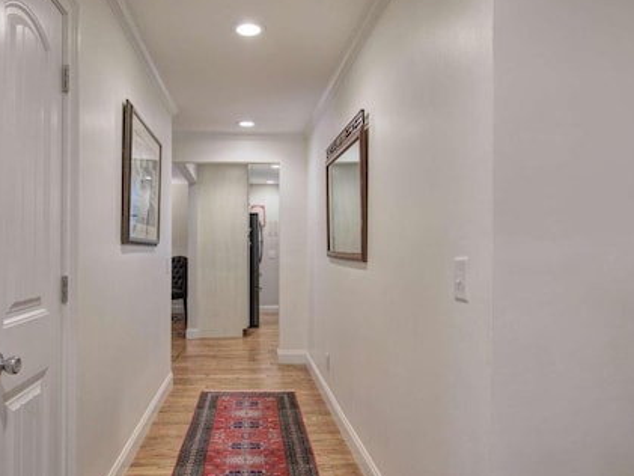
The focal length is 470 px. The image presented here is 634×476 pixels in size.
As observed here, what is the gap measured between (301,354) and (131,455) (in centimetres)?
263

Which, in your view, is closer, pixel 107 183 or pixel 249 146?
pixel 107 183

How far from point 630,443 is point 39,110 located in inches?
78.5

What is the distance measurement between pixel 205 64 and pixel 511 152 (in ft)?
7.76

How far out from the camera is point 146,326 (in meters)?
2.99

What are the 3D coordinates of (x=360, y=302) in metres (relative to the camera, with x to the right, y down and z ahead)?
(0.24, 0.37, 2.74)

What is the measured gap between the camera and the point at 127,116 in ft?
7.84

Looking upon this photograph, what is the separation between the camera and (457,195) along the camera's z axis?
1532 mm

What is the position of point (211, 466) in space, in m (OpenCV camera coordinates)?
(-0.59, 1.28, 2.55)

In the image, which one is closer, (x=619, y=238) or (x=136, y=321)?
(x=619, y=238)

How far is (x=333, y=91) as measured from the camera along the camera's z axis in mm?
3537

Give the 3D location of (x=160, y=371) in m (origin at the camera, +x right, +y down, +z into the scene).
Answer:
(-1.23, 1.04, 3.52)

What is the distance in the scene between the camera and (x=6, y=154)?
47.2 inches

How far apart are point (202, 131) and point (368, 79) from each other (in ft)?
8.87

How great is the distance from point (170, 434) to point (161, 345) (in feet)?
2.64

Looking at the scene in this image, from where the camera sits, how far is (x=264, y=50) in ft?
9.61

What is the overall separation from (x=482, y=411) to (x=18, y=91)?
5.25 feet

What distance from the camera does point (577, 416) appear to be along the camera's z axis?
136 cm

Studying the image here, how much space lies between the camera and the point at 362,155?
104 inches

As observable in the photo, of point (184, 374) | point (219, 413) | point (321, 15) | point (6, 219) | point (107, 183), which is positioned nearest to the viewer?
point (6, 219)

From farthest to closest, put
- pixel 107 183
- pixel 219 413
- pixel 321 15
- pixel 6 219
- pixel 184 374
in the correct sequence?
pixel 184 374 > pixel 219 413 > pixel 321 15 > pixel 107 183 > pixel 6 219

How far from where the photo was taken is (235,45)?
2.84 m
